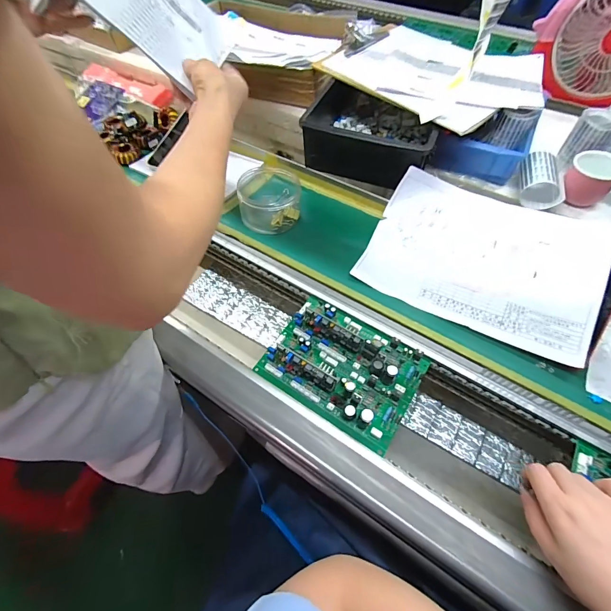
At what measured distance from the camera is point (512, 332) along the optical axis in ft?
1.351

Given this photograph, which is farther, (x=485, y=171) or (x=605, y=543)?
(x=485, y=171)

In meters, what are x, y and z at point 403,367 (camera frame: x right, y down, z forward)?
(0.121, 0.076, 0.406)

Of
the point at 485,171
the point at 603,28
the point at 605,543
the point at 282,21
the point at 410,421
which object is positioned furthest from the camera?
the point at 282,21

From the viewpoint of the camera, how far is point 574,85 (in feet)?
2.182

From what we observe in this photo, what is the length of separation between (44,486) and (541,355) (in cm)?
103.5

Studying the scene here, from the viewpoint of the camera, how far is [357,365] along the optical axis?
408 millimetres

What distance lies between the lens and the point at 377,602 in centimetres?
25.4

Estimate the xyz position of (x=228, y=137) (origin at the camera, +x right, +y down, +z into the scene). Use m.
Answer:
(-0.073, -0.159, 0.314)

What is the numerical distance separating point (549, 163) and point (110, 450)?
28.45 inches

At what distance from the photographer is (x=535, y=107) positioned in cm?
47.8

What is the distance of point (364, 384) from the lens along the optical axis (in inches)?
15.57

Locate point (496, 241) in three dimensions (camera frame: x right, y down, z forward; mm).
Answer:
(269, -90, 466)

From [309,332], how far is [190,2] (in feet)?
1.415

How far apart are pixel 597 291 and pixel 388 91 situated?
402 mm

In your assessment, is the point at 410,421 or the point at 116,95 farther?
the point at 116,95

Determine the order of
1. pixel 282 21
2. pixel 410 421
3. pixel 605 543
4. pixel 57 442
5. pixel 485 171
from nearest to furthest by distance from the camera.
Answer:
1. pixel 605 543
2. pixel 57 442
3. pixel 410 421
4. pixel 485 171
5. pixel 282 21

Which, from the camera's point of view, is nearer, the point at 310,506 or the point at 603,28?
the point at 310,506

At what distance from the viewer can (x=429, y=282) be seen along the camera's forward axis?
46.3 cm

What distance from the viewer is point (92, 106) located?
2.292 ft

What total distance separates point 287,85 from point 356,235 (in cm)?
32.8

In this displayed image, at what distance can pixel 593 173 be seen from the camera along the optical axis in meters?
0.455

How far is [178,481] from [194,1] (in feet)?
2.693
